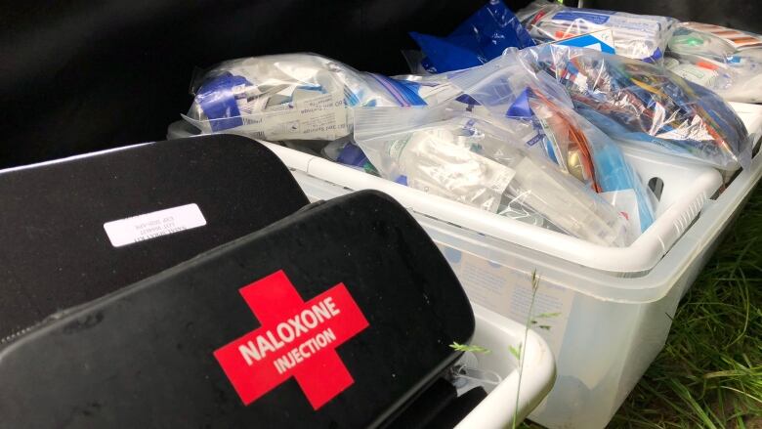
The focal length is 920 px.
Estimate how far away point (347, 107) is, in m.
0.543
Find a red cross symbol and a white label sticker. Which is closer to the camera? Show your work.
Red cross symbol: pixel (292, 340), depth: about 34.5 cm
White label sticker: pixel (153, 225), depth: about 39.8 cm
Compare the depths: 34.5 < 39.8
Closer to the camera: red cross symbol
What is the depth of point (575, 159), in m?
0.521
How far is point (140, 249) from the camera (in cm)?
38.6
